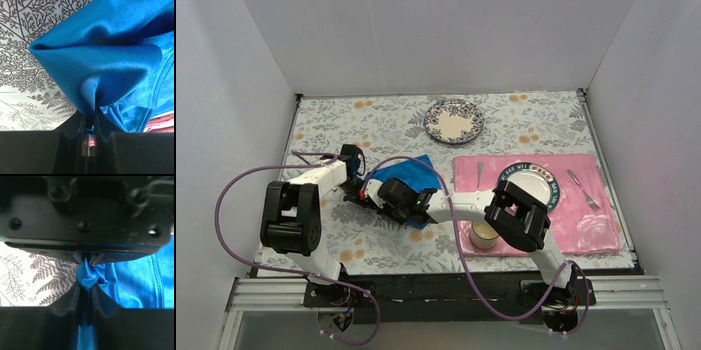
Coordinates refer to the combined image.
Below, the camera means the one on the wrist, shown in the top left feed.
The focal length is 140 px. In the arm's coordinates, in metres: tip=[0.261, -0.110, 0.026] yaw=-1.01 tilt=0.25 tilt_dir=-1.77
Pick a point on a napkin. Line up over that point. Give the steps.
Napkin: pixel (123, 69)
Going straight down, the gripper lands at: (87, 94)
Gap right in the image ≈ 0.020 m
Gap up in the image ≈ 0.069 m
Image right, in the arm's axes = (cos(yaw), sin(yaw)) = (cos(-1.01), sin(-1.01)) = (0.532, -0.847)
Image up, in the arm's axes = (-sin(yaw), cos(yaw)) = (0.847, 0.532)
Move = gap right × image right + gap up × image up = 0.020 × (0.532, -0.847) + 0.069 × (0.847, 0.532) = (0.069, 0.020) m
New position = tip + move = (0.261, -0.110) + (0.069, 0.020) = (0.330, -0.090) m
Length of the move = √(0.069² + 0.020²) = 0.072 m
Lined up already (within 0.02 m)? 0.072 ≥ 0.02, so no
